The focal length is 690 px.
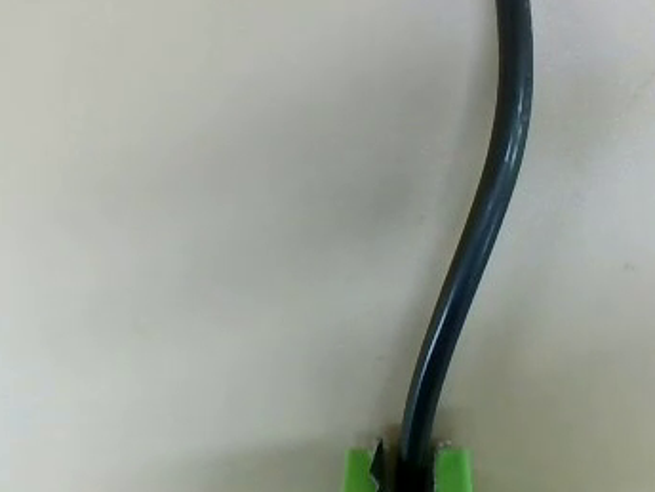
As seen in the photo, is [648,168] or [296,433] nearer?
[648,168]

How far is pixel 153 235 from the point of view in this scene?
6.27 inches

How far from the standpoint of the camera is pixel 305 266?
0.15m

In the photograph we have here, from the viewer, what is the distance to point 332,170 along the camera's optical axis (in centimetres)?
14.7

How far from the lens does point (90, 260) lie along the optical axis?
0.16m

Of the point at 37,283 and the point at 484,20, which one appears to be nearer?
the point at 484,20

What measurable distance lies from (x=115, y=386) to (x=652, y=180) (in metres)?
0.14

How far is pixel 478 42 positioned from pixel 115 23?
0.273 feet

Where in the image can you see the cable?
(501, 151)

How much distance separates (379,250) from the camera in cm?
14.8

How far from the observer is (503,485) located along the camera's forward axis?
151 mm

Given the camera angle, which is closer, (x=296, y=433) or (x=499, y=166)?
(x=499, y=166)

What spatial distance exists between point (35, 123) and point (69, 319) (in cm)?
5.1

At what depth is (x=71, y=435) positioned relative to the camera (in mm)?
175

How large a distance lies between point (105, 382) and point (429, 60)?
112 millimetres

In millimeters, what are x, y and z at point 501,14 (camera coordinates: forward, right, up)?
(132, 35, 48)

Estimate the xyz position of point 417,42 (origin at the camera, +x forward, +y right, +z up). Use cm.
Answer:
(13.9, 1.8, 4.3)

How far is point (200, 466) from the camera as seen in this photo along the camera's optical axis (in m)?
0.17
